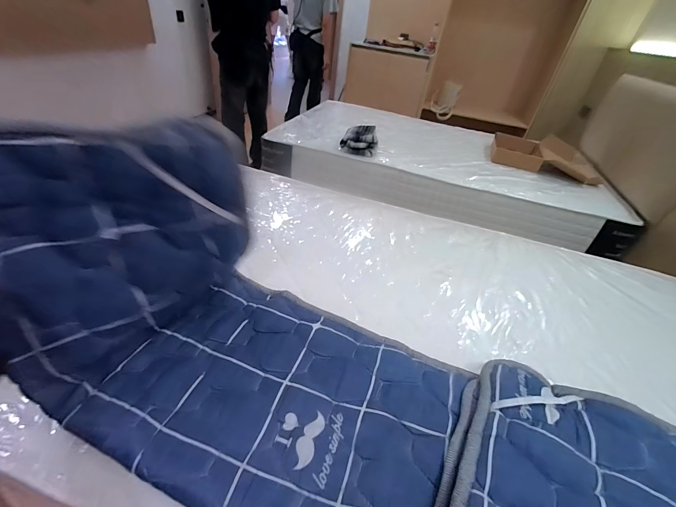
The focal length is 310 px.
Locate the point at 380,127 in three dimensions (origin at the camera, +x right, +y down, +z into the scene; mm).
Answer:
(335, -996, 2484)

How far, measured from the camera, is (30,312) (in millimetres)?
477

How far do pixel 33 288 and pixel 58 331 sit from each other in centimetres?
7.6

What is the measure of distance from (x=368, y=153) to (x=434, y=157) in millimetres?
489

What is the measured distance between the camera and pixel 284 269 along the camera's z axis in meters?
0.907

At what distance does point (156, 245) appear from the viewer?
0.527 metres

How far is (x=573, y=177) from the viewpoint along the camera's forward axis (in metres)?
1.943

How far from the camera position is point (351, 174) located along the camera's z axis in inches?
73.25

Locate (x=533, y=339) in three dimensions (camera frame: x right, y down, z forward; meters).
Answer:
(0.514, 0.226, 0.828)

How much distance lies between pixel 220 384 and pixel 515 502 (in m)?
0.512

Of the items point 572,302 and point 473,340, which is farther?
point 572,302

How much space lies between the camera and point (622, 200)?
5.878 ft

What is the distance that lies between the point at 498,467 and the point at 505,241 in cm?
88.8

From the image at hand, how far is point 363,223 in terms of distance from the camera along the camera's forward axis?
120.3cm

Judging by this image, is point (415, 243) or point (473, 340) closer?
point (473, 340)

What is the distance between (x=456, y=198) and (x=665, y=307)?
3.165ft

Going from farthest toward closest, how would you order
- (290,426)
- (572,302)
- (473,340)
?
(572,302) → (473,340) → (290,426)

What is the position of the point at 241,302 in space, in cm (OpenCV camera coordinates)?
(-22.7, 11.4, 74.1)

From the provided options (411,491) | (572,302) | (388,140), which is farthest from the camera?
(388,140)

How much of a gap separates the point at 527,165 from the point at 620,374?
1702 millimetres

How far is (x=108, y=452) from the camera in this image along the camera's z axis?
1.614 ft

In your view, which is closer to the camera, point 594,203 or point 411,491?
point 411,491

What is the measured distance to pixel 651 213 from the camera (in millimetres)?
1705
